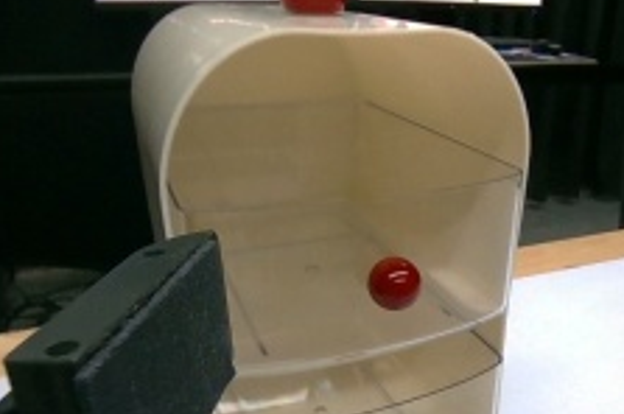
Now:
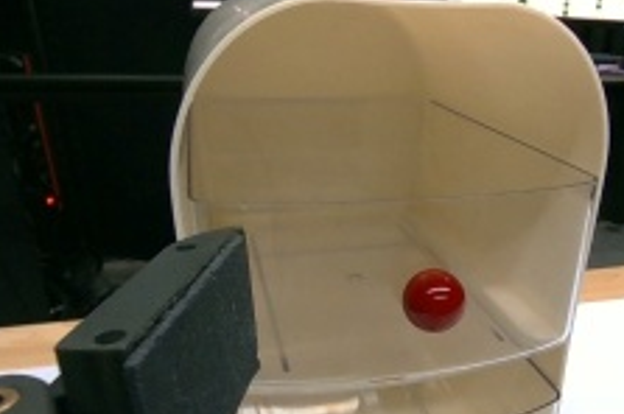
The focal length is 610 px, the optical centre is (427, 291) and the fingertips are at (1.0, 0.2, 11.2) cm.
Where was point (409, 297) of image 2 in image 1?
[374, 282]
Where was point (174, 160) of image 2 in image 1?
[164, 177]
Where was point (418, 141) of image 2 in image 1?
[356, 139]
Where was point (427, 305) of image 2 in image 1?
[389, 288]
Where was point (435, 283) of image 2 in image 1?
[394, 269]
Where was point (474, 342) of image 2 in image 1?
[423, 319]
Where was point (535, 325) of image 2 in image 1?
[476, 300]
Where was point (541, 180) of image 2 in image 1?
[473, 174]
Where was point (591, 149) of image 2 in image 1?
[516, 145]
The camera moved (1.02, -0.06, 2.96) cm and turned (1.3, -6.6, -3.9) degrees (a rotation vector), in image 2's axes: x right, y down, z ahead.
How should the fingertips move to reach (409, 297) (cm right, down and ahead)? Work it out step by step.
Same point in image 1: (374, 282)
Lens distortion: small
Corrected for the turn = (374, 282) rotated by (-1.3, 6.6, 3.9) degrees = (445, 295)
Disparity in x = 445 - 409 = 36 px
Pixels from centre = 445 - 427 = 18 px
Depth = (focal length · move right - pixels from centre · move ahead) / disparity = (610 · 1.02 - 18 · 2.96) / 36 = (622.2 - 53.28) / 36 = 568.92 / 36 = 15.8 cm
Right of the camera = (x - centre x) · depth / focal length = (409 - 427) · 15.8 / 610 = -0.5 cm
Down from the camera = (y - centre y) · depth / focal length = (297 - 291) · 15.8 / 610 = 0.2 cm
From the fingertips = (right, down, depth) - fingertips = (-0.5, 0.2, 15.8) - (1.0, 0.2, 11.2) = (-1.5, 0.0, 4.6) cm
Would the fingertips close on that exact spot? no
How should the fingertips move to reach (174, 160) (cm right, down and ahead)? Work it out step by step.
Same point in image 1: (164, 177)
Lens distortion: small
Corrected for the turn = (164, 177) rotated by (-1.3, 6.6, 3.9) degrees = (252, 181)
Disparity in x = 252 - 174 = 78 px
Pixels from centre = 252 - 427 = -175 px
Depth = (focal length · move right - pixels from centre · move ahead) / disparity = (610 · 1.02 - (-175) · 2.96) / 78 = (622.2 - (-518)) / 78 = 1140.2 / 78 = 14.6 cm
Right of the camera = (x - centre x) · depth / focal length = (174 - 427) · 14.6 / 610 = -6.1 cm
Down from the camera = (y - centre y) · depth / focal length = (160 - 291) · 14.6 / 610 = -3.1 cm
From the fingertips = (right, down, depth) - fingertips = (-6.1, -3.1, 14.6) - (1.0, 0.2, 11.2) = (-7.1, -3.3, 3.4) cm
Would the fingertips close on that exact spot? no
